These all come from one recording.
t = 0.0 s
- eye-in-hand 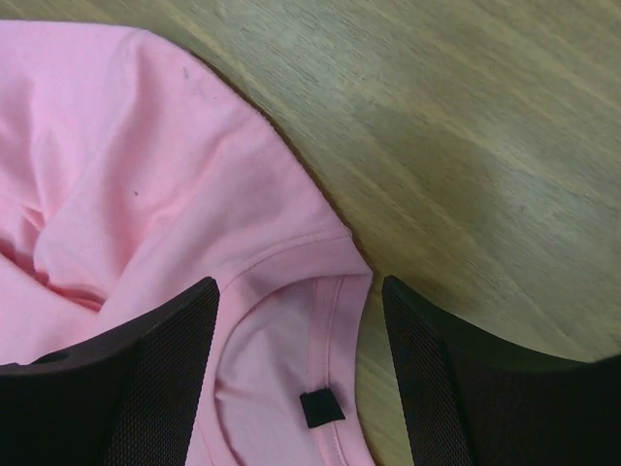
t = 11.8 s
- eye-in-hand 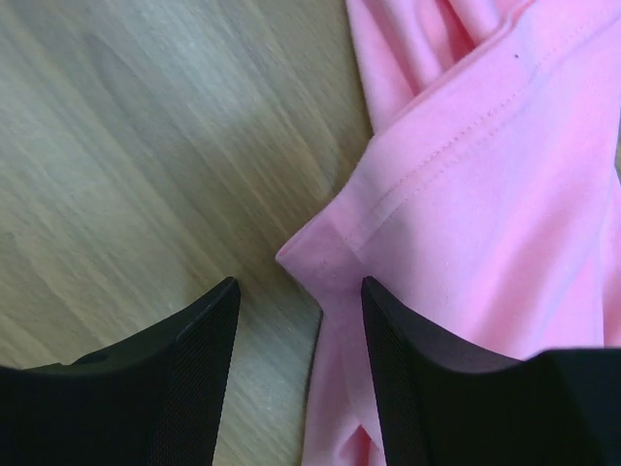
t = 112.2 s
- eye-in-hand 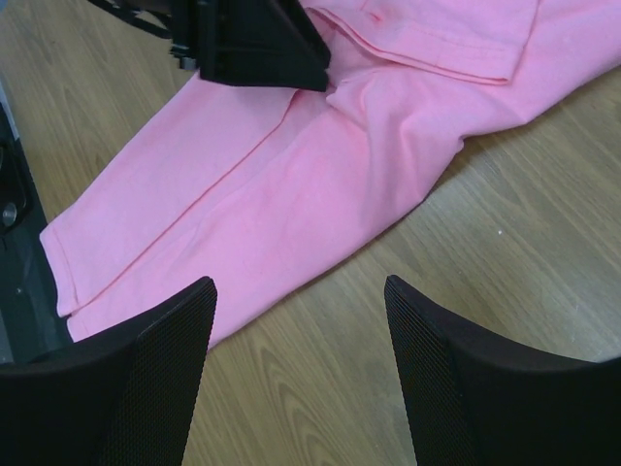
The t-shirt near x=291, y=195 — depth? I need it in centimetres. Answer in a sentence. Its depth is about 29.5 centimetres.
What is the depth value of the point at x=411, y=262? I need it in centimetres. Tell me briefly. About 25.2 centimetres.
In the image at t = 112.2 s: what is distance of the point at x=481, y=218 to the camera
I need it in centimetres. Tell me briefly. 23.6 centimetres, roughly.
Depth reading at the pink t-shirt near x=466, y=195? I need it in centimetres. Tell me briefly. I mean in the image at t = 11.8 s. Roughly 13.8 centimetres.
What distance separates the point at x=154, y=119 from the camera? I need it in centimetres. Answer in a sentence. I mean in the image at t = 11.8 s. The camera is 13.8 centimetres from the point at x=154, y=119.
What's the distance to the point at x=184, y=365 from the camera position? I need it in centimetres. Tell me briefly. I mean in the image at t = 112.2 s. Maybe 11.6 centimetres.
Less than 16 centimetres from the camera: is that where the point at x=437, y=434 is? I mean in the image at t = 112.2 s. Yes.
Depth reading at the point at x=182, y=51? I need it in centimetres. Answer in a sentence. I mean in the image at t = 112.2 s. The depth is 22.5 centimetres.
